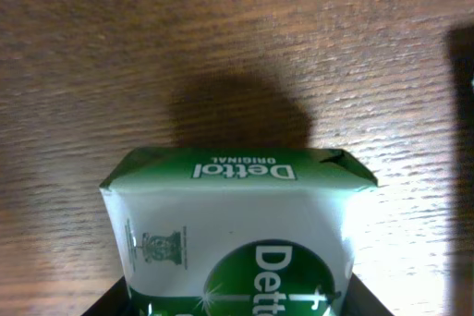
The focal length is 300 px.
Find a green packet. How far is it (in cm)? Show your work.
Pixel: (237, 220)
Edge pixels: (116, 240), (351, 240)
Apparent size = 351 − 116 = 235 px
Physical size ≈ 4.8 cm
Distance = focal length × physical size ÷ apparent size = 300 × 4.8 ÷ 235 = 6.1 cm
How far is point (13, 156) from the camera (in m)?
0.09
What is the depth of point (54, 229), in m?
0.10
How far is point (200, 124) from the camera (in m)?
0.09
